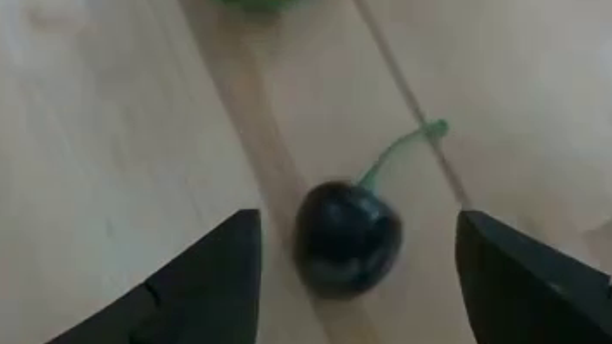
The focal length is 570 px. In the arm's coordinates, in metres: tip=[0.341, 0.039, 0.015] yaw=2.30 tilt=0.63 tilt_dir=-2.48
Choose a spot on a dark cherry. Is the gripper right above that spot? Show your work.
Dark cherry: at (346, 239)
Going straight down, the gripper lands at: (368, 239)
Error right in the picture ≈ -0.004 m
Error up in the picture ≈ 0.000 m
Picture right, in the arm's axes = (cos(yaw), sin(yaw)) = (cos(2.30), sin(2.30)) = (-0.666, 0.746)
Picture up, in the arm's axes = (-sin(yaw), cos(yaw)) = (-0.746, -0.666)
Move = error right × picture right + error up × picture up = -0.004 × (-0.666, 0.746) + 0.000 × (-0.746, -0.666) = (0.003, -0.003) m
Target = tip + move = (0.341, 0.039) + (0.003, -0.003) = (0.344, 0.036) m
Distance to move = √(0.003² + (-0.003)²) = 0.004 m
Lined up (within 0.02 m)? 0.004 < 0.02, so yes
